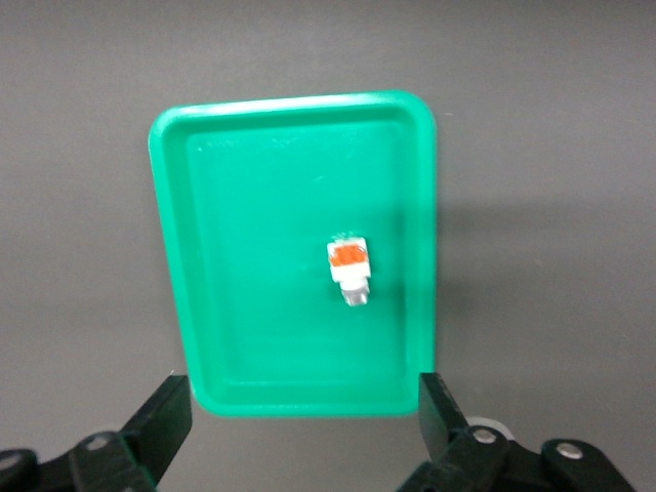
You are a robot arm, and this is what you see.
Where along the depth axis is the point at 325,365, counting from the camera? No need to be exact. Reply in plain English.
Maybe 45 cm.

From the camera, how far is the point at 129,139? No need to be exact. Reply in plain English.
About 40 cm from the camera.

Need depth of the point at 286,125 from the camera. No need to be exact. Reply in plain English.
Close to 38 cm.

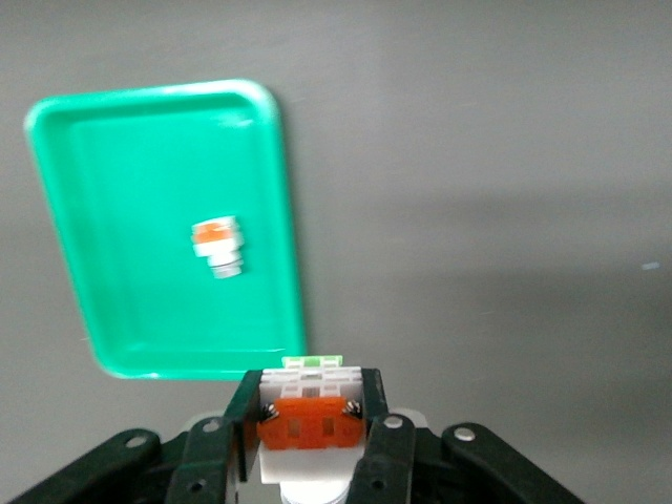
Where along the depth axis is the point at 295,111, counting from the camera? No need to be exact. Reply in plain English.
Maybe 41 cm.

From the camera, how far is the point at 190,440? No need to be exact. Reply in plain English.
About 11 cm from the camera.

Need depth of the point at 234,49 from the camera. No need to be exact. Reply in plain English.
Close to 40 cm.

